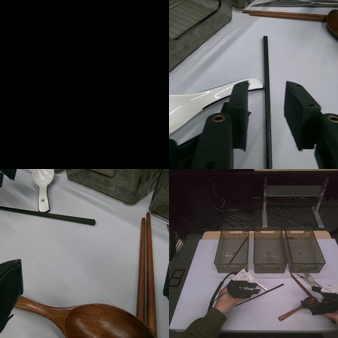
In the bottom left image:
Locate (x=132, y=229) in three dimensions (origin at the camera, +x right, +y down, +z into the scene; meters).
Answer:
(0.059, -0.029, 0.192)

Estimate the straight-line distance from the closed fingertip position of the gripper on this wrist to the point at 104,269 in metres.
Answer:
0.050

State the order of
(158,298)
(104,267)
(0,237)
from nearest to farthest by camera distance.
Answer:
1. (158,298)
2. (104,267)
3. (0,237)

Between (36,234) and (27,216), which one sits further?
(27,216)

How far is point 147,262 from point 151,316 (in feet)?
0.183

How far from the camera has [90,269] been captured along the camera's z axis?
0.160 metres

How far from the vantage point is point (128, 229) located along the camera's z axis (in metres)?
0.193

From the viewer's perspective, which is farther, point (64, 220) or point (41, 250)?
point (64, 220)

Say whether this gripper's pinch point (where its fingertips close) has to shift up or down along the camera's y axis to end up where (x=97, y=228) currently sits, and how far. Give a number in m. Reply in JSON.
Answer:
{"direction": "up", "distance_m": 0.039}

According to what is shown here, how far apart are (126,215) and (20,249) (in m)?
0.147

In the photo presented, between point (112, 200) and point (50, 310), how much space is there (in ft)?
0.606

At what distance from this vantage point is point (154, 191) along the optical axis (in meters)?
0.186

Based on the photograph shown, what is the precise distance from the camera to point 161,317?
12.6cm

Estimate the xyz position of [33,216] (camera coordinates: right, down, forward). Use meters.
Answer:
(-0.077, -0.056, 0.227)

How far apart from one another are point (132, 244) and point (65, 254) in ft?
0.251

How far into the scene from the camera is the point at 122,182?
0.208 metres

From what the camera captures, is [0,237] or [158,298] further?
[0,237]

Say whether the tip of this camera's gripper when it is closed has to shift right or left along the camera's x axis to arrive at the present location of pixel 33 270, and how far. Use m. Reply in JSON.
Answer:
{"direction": "left", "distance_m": 0.059}

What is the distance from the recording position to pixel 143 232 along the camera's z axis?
0.185 m

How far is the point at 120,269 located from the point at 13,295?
11.1 cm

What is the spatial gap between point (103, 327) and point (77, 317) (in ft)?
0.072

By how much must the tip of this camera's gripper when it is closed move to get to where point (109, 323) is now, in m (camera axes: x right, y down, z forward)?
(0.016, 0.047, 0.005)

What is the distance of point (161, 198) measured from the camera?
18.4 centimetres

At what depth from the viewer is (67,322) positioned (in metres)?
0.116

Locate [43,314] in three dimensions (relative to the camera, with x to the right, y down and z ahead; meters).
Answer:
(-0.033, 0.049, 0.122)

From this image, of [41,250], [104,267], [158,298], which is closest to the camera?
[158,298]

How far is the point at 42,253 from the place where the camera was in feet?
0.586
